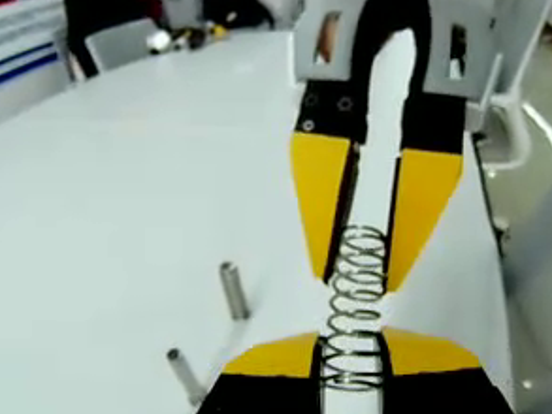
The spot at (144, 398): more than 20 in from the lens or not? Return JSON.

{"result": false}

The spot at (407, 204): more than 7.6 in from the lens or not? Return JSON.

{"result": false}

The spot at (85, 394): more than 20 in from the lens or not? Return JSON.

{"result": false}

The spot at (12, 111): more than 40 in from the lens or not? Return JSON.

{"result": true}

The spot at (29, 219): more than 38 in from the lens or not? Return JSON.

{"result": false}

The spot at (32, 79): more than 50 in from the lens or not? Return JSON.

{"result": true}

